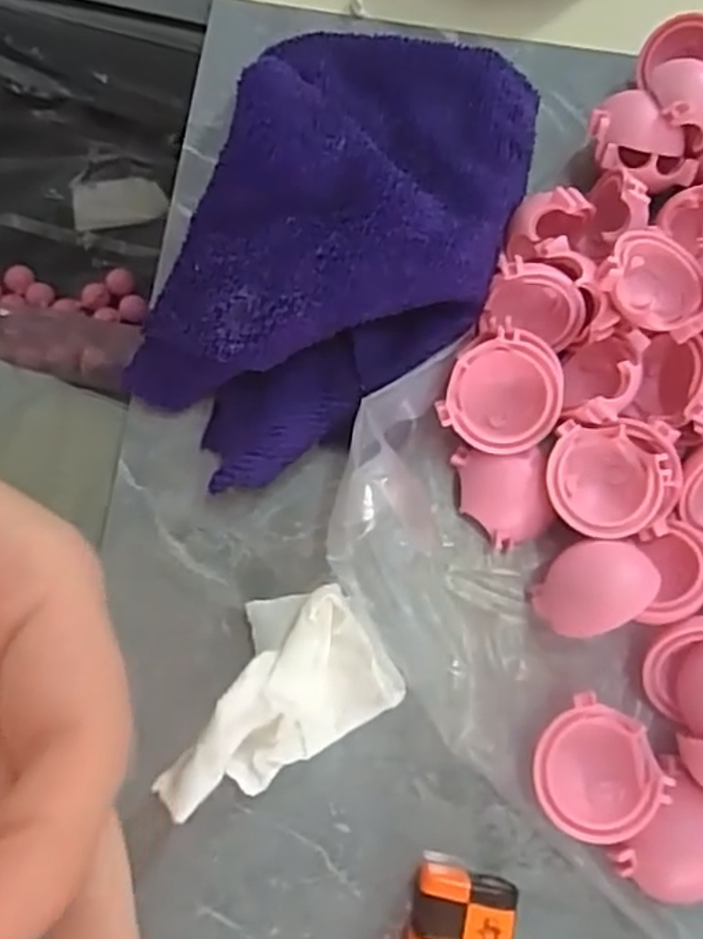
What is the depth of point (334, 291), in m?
0.204
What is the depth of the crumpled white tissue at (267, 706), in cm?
19.0
